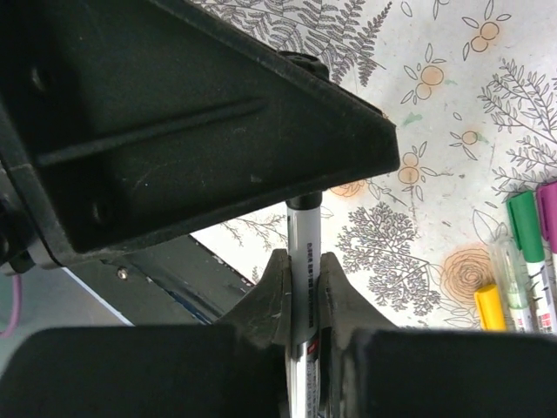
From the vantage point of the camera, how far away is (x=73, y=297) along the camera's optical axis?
1.313ft

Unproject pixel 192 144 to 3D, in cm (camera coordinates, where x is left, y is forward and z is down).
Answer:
(2.0, 9.2, -1.5)

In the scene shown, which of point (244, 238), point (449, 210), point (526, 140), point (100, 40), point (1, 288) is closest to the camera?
point (100, 40)

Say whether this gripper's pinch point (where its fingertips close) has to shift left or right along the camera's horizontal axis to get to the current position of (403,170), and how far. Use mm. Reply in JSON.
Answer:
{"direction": "right", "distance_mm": 68}

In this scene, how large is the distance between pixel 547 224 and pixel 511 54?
9.7 centimetres

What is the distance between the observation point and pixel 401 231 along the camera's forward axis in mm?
244

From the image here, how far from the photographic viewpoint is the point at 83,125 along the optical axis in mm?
89

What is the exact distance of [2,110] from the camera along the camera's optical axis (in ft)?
0.247

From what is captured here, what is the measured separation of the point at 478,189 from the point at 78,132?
0.691 feet

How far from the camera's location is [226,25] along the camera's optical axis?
8.3 cm

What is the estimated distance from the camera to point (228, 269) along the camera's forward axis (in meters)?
0.310

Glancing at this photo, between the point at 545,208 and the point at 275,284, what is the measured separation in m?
0.179

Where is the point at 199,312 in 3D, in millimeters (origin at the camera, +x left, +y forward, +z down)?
(68, 333, 90)

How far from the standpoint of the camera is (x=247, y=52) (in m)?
0.086

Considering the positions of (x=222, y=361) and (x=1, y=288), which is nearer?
(x=222, y=361)

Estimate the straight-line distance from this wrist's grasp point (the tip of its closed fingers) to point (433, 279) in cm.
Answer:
13.3

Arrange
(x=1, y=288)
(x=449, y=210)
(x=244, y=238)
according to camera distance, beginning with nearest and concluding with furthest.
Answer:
(x=449, y=210) → (x=244, y=238) → (x=1, y=288)

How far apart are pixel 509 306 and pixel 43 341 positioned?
24.9 centimetres

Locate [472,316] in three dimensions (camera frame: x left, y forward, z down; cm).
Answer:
(-12.7, 23.6, 7.1)

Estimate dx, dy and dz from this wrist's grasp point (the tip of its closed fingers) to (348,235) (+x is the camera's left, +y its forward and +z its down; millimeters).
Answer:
(-37, 112, -1)

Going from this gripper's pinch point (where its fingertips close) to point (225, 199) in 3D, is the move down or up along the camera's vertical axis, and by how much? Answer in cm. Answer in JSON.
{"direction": "up", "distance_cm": 2.2}

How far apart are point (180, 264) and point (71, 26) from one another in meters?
0.264

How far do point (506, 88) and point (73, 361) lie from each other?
236mm

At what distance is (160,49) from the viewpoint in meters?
0.086

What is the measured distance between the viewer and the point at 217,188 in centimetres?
9.6

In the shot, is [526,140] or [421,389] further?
[526,140]

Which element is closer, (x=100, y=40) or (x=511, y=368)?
(x=511, y=368)
